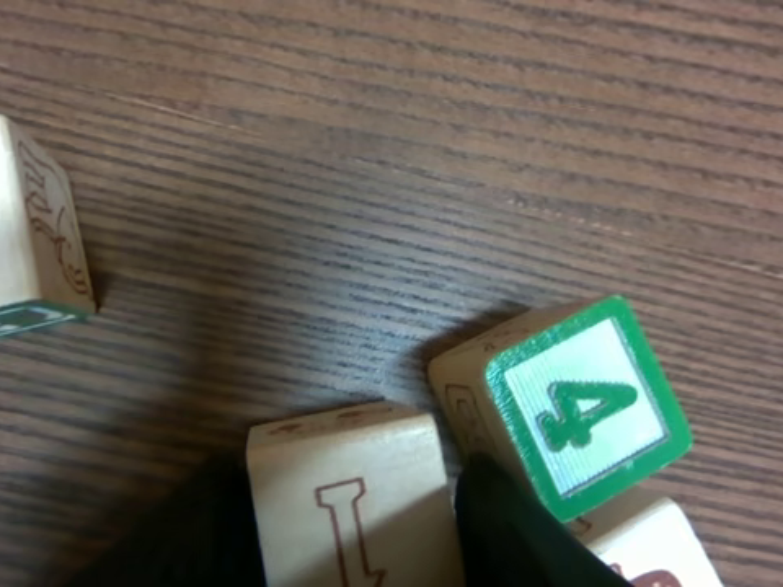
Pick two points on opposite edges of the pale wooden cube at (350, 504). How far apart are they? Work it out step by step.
Physical span ≈ 3.0 cm
Edge pixels: (256, 519), (448, 489)
Apparent span = √((448 − 256)² + (519 − 489)²) = 194 px
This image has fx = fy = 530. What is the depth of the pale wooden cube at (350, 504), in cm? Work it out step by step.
Distance = focal length × physical span / apparent span = 530 × 3.0 / 194 = 8.2 cm
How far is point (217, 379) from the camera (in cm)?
11.0
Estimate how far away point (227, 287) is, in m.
0.113
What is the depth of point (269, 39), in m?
0.123
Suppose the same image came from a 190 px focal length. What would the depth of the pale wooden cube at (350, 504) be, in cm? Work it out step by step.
Distance = focal length × physical span / apparent span = 190 × 3.0 / 194 = 2.9 cm
